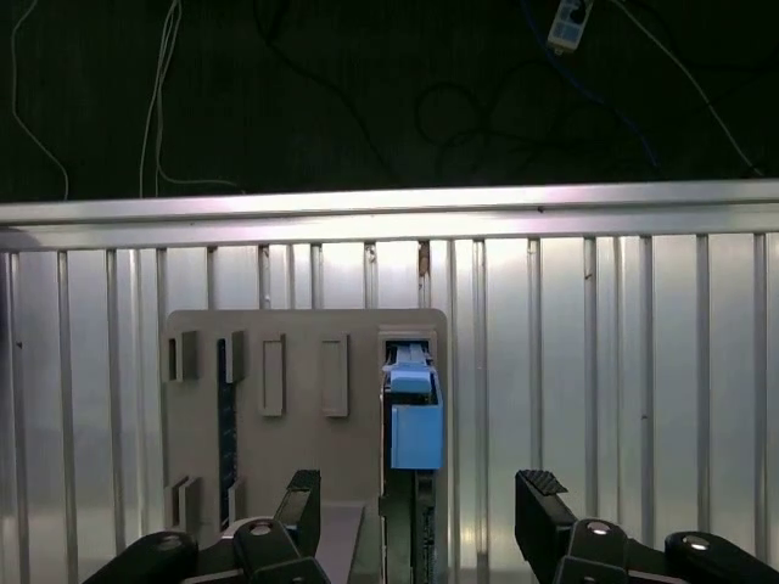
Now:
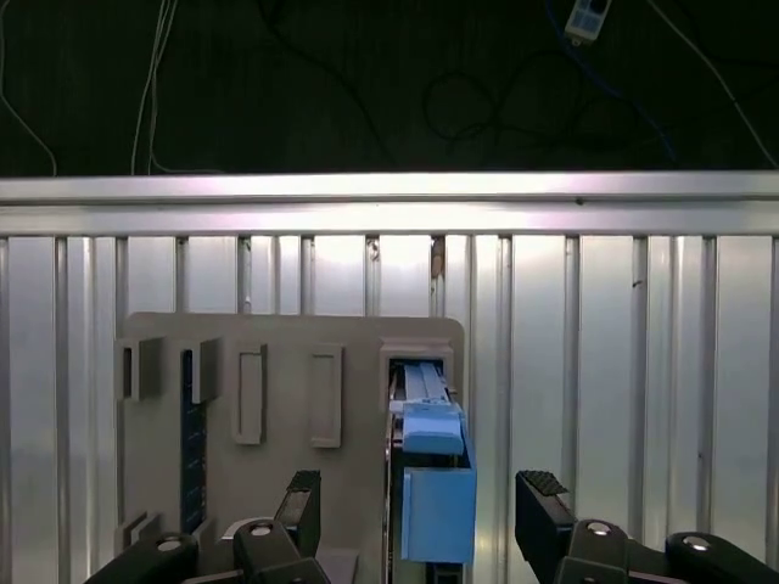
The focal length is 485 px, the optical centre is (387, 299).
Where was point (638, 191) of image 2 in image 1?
[586, 201]
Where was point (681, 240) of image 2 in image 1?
[622, 239]
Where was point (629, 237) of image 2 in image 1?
[581, 238]
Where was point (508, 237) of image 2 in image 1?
[481, 241]
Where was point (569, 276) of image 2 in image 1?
[532, 272]
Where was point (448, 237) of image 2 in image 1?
[432, 242]
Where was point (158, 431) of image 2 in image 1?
[196, 408]
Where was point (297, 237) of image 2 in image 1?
[307, 245]
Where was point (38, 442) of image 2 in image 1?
[95, 420]
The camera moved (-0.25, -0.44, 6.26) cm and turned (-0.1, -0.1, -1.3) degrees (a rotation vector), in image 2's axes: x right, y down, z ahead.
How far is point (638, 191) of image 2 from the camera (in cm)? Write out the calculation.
Match in image 1: (586, 201)
Lens distortion: small
Without the rotation = (586, 201) rotated by (0.1, 0.1, 1.3) degrees = (589, 205)
Shift in x = 589 − 638 = -49 px
Pixels from centre = 589 − 387 = 202 px
Depth = (focal length × move right − pixels from centre × move ahead) / shift = (485 × (-0.25) − 202 × 6.26) / (-49) = (-121.25 − 1264.52) / (-49) = -1385.77 / (-49) = 28.3 cm
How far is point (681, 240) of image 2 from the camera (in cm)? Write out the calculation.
Match in image 1: (622, 239)
Lens distortion: small
Without the rotation = (622, 239) rotated by (0.1, 0.1, 1.3) degrees = (624, 243)
Shift in x = 624 − 681 = -57 px
Pixels from centre = 624 − 387 = 237 px
Depth = (focal length × move right − pixels from centre × move ahead) / shift = (485 × (-0.25) − 237 × 6.26) / (-57) = (-121.25 − 1483.62) / (-57) = -1604.87 / (-57) = 28.2 cm
